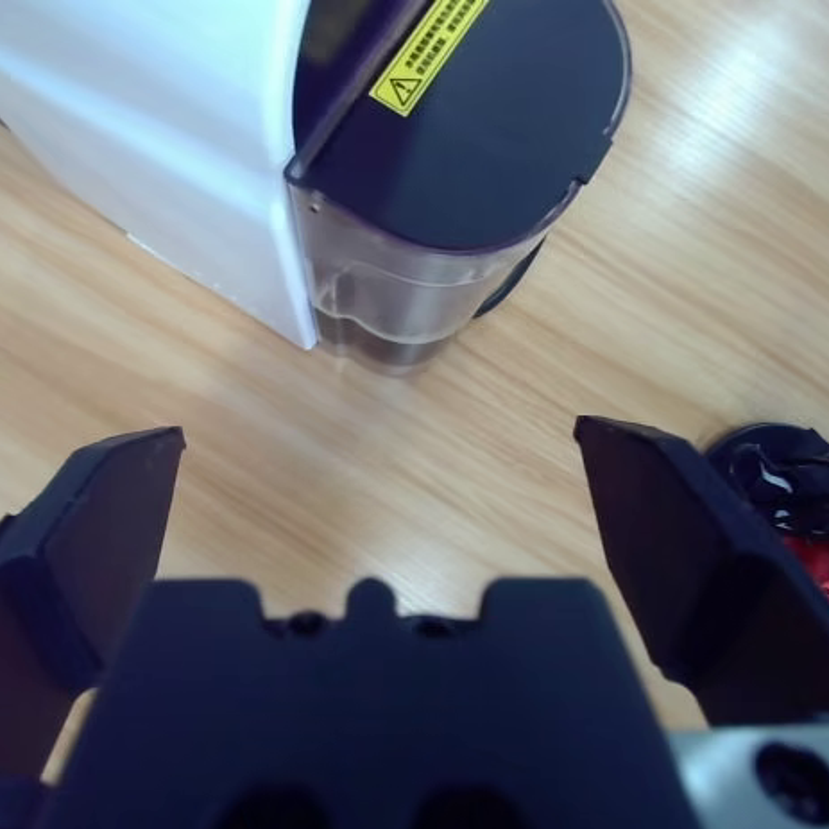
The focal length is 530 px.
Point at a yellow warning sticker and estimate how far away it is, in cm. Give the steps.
Pixel: (423, 52)
Edges: (410, 35), (445, 60)
Size in pixels = √((445 − 410)² + (60 − 35)²) = 43 px
True size ≈ 1.2 cm
Distance = focal length × true size / size in pixels = 530 × 1.2 / 43 = 14.8 cm
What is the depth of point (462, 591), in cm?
30.5
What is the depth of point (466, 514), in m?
0.308
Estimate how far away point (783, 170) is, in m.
0.333
